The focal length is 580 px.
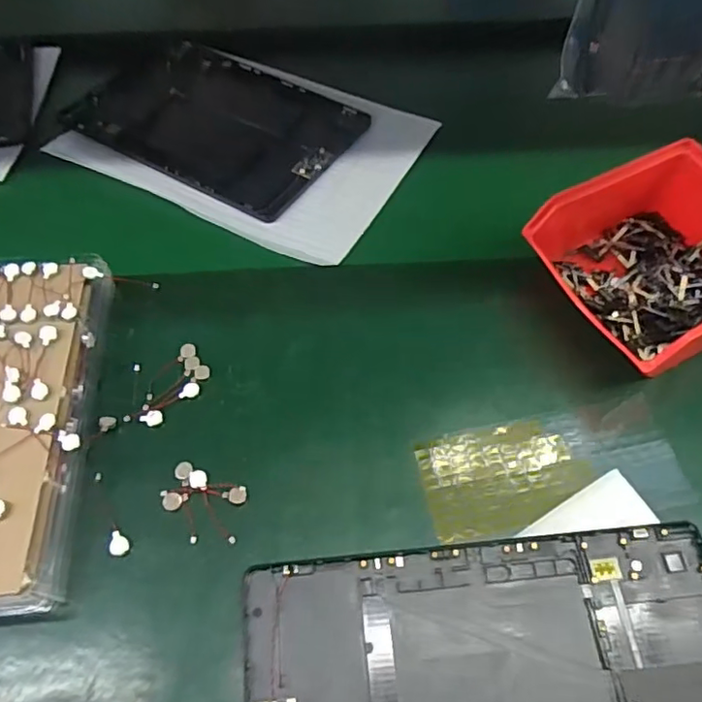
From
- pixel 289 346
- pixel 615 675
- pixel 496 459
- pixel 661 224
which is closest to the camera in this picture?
pixel 615 675

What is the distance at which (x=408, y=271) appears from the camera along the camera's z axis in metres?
0.418

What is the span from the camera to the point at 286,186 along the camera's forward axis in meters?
0.468

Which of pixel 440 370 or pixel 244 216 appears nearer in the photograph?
pixel 440 370

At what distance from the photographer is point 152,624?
291 millimetres

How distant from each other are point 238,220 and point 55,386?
184mm

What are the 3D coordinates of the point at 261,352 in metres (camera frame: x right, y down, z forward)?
(-0.058, 0.001, 0.373)

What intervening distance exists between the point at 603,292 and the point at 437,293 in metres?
0.109

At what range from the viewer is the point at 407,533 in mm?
311

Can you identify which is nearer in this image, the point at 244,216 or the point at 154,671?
the point at 154,671

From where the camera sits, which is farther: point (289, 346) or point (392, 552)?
point (289, 346)

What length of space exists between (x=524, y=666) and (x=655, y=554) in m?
0.092

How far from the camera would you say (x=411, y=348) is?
37.8cm

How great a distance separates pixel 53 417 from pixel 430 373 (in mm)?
219

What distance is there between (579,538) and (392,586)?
10.2cm

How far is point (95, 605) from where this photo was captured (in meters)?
0.298

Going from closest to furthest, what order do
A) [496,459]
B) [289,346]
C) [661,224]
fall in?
1. [496,459]
2. [289,346]
3. [661,224]

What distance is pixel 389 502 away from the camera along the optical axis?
321mm

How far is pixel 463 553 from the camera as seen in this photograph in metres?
0.302

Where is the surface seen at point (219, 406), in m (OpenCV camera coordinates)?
(-0.080, 0.034, 0.355)

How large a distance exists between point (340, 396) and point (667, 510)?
0.193m

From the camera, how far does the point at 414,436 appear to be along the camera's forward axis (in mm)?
343

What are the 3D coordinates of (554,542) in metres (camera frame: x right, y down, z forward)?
(0.107, 0.101, 0.305)
